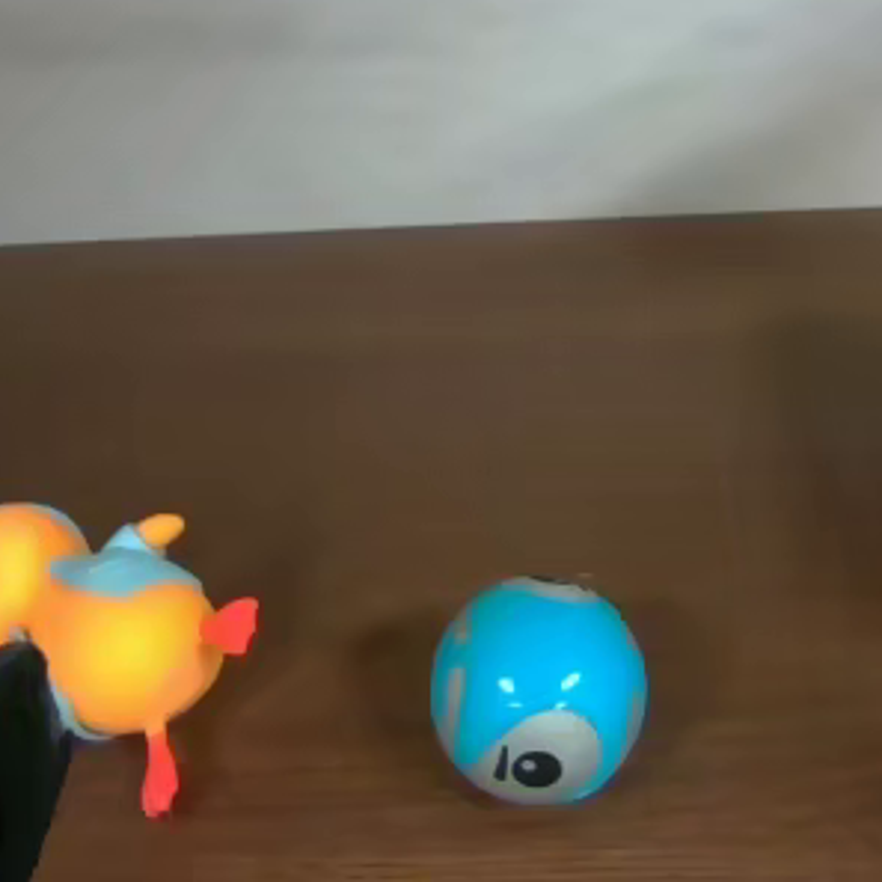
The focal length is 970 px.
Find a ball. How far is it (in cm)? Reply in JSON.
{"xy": [536, 657], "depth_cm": 24.4}
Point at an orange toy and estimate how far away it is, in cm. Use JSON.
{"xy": [114, 613], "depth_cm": 27.3}
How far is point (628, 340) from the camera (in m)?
0.49
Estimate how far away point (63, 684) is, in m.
0.27
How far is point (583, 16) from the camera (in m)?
0.56
